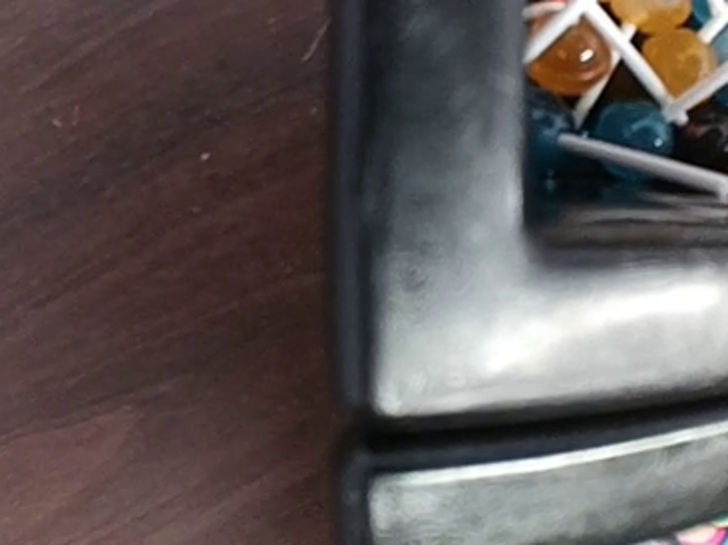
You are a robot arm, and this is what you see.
Find the depth of the spot at pixel (18, 66). (Unit: cm) Roughly is fine. Tell me briefly.
Answer:
It's roughly 17 centimetres from the lens.
The spot at pixel (116, 380) is how far from the spot at pixel (58, 267), in cm? Roughly is fine. Tell me briefly.
Answer:
They're about 4 centimetres apart.
Note to self: check how much farther the spot at pixel (273, 287) is from the camera than the spot at pixel (591, 140). (Unit: cm) Roughly is fine. Tell me briefly.
Answer:
That's about 7 centimetres.
How far does the spot at pixel (58, 267) lie from the point of view of this shot, in cm? Roughly is fine. Tell me briefly.
Answer:
Depth: 18 centimetres.
Compute the depth of the spot at pixel (42, 339) in camera coordinates. (Unit: cm) Roughly is fine. Tell me briefly.
Answer:
18 centimetres, roughly.
Please report the distance between the lens and the spot at pixel (116, 380). (Unit: cm) Roughly is fine. Tell me briefly.
Answer:
The spot at pixel (116, 380) sits about 18 centimetres away.
